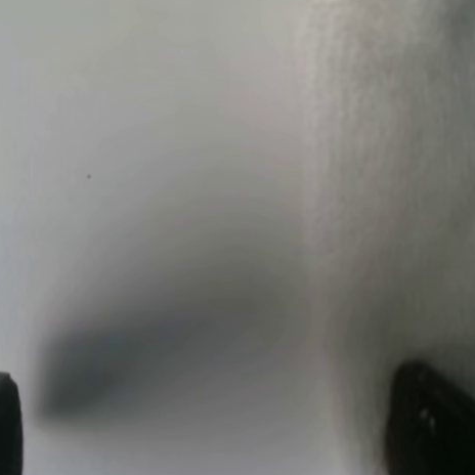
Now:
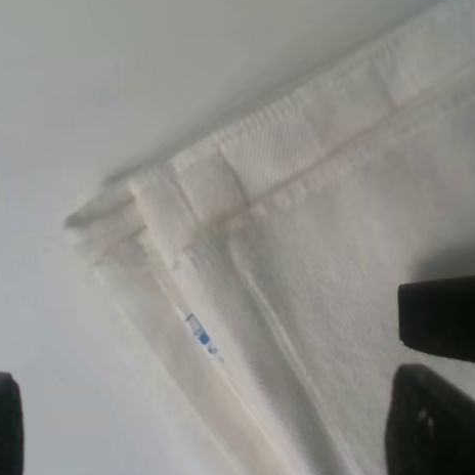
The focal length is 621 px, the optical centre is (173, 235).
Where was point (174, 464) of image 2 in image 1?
out of view
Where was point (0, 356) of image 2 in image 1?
[16, 266]
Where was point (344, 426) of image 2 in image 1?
out of view
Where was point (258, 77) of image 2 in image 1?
out of view
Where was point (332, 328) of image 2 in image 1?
out of view
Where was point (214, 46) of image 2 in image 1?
out of view
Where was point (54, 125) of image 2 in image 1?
out of view
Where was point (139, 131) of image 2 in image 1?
out of view
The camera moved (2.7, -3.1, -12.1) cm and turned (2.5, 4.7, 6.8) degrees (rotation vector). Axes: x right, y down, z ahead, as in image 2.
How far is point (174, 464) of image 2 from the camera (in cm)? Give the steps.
Match in image 1: out of view, so can't triangulate
Depth by eye ≈ 25.8 cm
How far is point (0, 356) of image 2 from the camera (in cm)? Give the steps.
Match in image 1: (16, 266)
Lens distortion: small
Corrected for the turn = (16, 266) rotated by (-2.5, -4.7, -6.8) degrees = (-33, 316)
Parallax in y = 316 - 356 = -40 px
Pixels from centre = 316 - 235 = 81 px
Depth = (focal length × move down - pixels from centre × move ahead) / parallax = (621 × (-3.1) - 81 × (-12.1)) / (-40) = (-1925.1 - (-980.1)) / (-40) = -945 / (-40) = 23.6 cm
